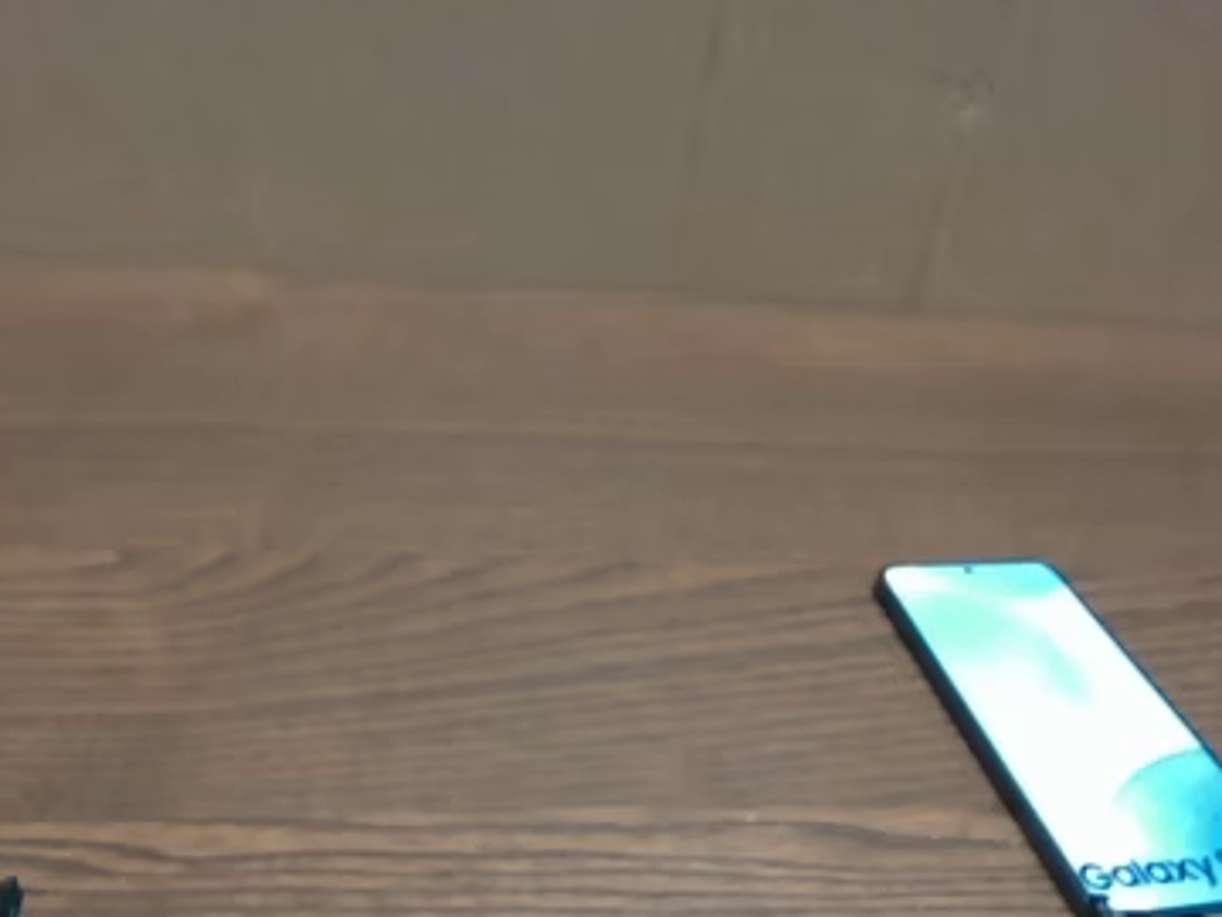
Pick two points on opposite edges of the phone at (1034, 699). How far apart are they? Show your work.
Actual span ≈ 15.5 cm
Edge pixels: (919, 565), (1217, 913)
Span in pixels = √((1217 − 919)² + (913 − 565)²) = 458 px
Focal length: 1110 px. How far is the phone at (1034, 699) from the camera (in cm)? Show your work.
Distance from the camera = focal length × actual span ÷ span in pixels = 1110 × 15.5 ÷ 458 = 37.6 cm
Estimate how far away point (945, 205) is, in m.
0.62
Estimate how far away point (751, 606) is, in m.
0.40
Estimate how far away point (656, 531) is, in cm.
43.3
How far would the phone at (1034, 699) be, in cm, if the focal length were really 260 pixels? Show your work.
Distance from the camera = focal length × actual span ÷ span in pixels = 260 × 15.5 ÷ 458 = 8.8 cm
